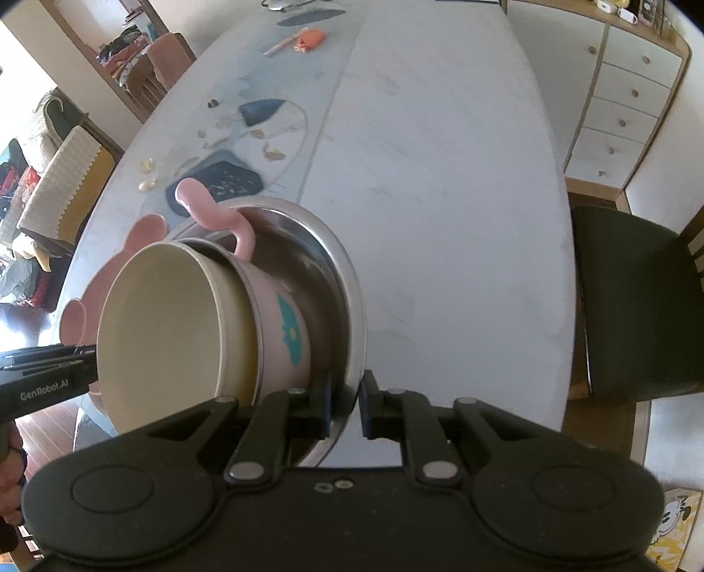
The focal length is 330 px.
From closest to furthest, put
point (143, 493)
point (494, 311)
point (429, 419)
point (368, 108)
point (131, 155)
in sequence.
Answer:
point (143, 493), point (429, 419), point (494, 311), point (368, 108), point (131, 155)

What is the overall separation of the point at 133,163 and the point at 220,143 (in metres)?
0.240

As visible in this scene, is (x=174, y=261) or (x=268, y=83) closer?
(x=174, y=261)

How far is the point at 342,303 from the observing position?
14.0 cm

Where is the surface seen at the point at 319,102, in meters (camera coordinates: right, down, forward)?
(-0.039, -0.295, 0.426)

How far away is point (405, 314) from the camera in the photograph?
0.288m

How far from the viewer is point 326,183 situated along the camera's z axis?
14.25 inches

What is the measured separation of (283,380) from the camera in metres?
0.128

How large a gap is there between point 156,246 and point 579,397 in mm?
764

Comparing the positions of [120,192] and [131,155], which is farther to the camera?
[131,155]

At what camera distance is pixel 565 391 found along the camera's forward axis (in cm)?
22.7

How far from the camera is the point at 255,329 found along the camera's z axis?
120 mm

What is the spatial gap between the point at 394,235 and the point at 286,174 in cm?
16.7

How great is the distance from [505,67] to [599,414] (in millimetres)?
992

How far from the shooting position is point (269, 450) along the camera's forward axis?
0.063m

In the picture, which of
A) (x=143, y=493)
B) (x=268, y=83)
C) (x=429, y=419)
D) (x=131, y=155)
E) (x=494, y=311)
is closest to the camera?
(x=143, y=493)

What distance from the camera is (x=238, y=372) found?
0.113m

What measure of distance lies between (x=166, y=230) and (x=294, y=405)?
320 millimetres

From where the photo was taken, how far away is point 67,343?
0.327 meters

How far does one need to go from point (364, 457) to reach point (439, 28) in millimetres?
707

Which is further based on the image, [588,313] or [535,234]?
[588,313]

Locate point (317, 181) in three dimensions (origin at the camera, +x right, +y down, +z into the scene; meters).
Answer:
(-0.034, -0.138, 0.367)

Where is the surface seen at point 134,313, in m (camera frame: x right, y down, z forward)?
(-0.114, 0.007, 0.151)
